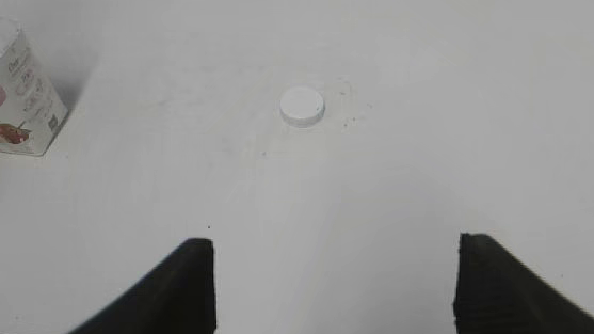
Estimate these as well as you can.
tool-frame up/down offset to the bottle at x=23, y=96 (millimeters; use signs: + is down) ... 41
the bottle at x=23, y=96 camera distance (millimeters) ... 389
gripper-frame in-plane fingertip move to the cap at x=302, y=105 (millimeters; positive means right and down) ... -26, 68
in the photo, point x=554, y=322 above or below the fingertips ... below
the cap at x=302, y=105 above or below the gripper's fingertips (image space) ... above
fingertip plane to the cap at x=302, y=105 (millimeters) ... 341
